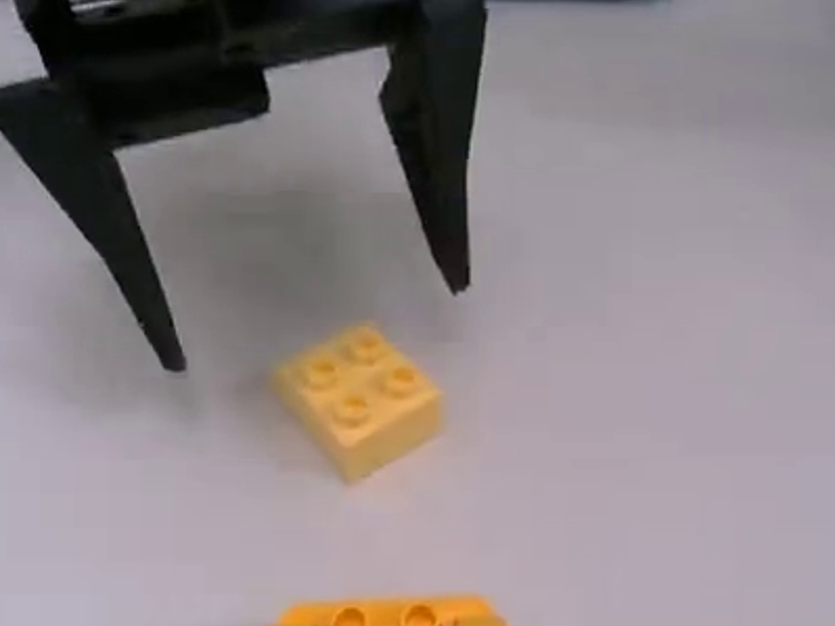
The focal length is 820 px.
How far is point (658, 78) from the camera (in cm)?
38.4
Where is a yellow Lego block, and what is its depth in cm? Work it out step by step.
Pixel: (365, 403)
Edges: (322, 346), (406, 453)
Span in the image = sqrt((406 - 322)^2 + (453 - 346)^2) = 136 px
Actual span ≈ 4.1 cm
Distance from the camera = focal length * actual span / span in the image = 820 * 4.1 / 136 = 24.7 cm
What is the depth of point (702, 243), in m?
0.311
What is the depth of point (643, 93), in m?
0.376
